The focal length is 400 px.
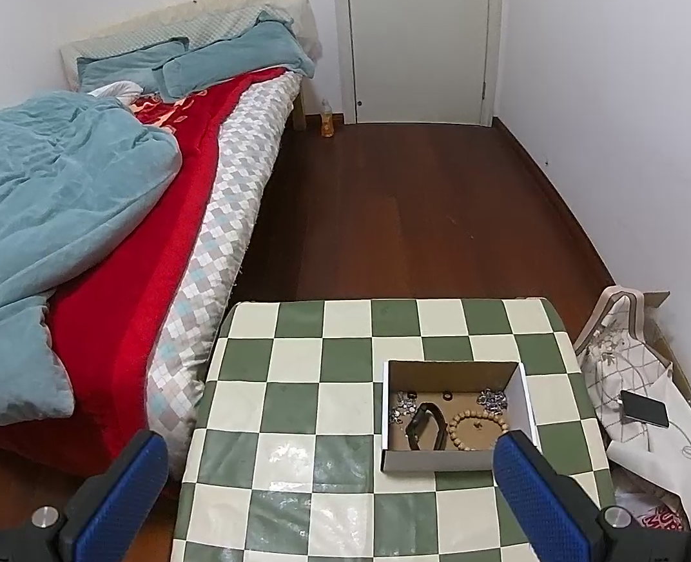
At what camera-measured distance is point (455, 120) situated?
2352 mm

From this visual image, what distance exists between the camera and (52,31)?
167.7 centimetres

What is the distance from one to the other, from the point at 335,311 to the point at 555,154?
1520mm

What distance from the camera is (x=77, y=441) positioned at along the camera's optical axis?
557 mm

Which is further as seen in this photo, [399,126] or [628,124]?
[399,126]

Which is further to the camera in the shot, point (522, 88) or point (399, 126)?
point (399, 126)

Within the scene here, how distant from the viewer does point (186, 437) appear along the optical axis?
0.53 meters

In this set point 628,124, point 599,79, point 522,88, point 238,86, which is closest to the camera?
point 628,124

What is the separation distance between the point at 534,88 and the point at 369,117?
1057 millimetres

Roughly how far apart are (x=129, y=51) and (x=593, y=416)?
2.68 m

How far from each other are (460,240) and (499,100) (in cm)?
133.4

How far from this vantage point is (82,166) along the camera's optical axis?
30.33 inches

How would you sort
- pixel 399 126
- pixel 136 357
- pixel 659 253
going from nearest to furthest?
pixel 136 357 < pixel 659 253 < pixel 399 126

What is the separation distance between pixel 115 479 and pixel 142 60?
8.100 ft

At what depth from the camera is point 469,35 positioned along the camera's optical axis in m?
1.92

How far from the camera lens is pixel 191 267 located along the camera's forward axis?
718mm

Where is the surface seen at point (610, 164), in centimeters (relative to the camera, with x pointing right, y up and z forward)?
(95.7, 44.1, 115.6)

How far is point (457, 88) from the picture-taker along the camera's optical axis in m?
2.19

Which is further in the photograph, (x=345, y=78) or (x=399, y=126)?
(x=399, y=126)

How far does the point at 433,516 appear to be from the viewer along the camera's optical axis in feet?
1.32

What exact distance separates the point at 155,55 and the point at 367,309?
2.12m

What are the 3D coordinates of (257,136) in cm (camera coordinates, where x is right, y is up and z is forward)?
(-27.6, 46.7, 118.8)

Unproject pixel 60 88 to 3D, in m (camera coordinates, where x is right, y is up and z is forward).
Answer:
(-1.901, 1.376, 1.942)
